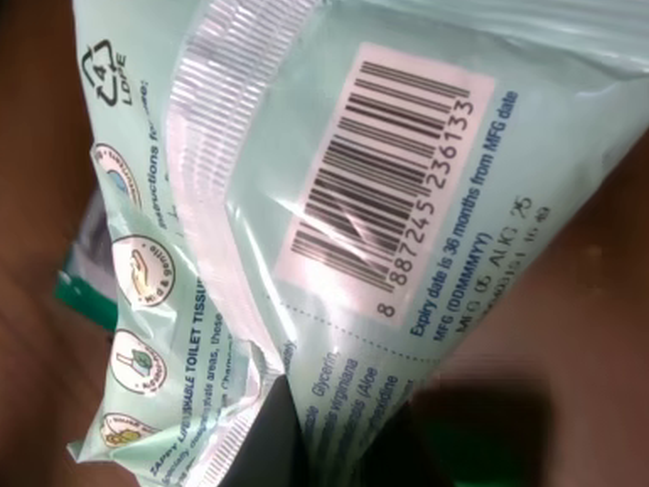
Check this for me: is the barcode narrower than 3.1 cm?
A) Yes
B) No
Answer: A) Yes
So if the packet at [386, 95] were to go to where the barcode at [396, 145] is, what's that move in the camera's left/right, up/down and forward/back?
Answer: 0.1 cm to the right / 0.5 cm down / 0.0 cm forward
